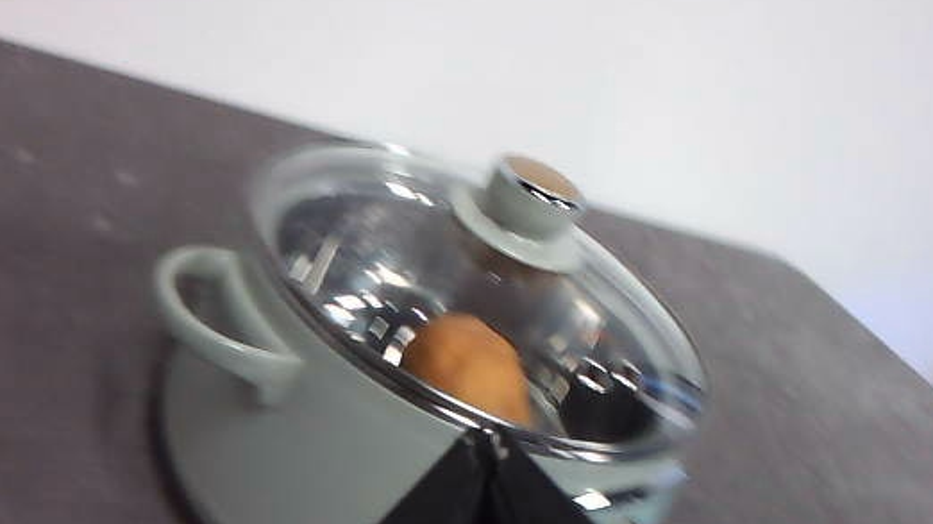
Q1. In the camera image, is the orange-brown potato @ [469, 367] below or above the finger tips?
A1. In the camera image, the orange-brown potato @ [469, 367] is above the finger tips.

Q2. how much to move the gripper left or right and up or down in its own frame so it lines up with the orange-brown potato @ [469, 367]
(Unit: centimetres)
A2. Move the gripper 1 centimetre to the left and 9 centimetres down.

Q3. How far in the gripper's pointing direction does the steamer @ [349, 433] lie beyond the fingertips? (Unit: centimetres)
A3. That'd be 14 centimetres.

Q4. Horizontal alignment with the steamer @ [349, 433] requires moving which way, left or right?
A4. From what I can see, left.

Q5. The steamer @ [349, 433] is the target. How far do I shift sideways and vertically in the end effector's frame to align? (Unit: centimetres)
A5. The sideways and vertical offset from the gripper's axis to the steamer @ [349, 433] is 5 centimetres left and 8 centimetres down.

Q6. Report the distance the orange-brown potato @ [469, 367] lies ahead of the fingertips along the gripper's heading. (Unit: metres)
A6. About 0.22 metres, forward only.

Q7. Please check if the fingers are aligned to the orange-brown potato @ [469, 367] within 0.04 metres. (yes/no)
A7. no

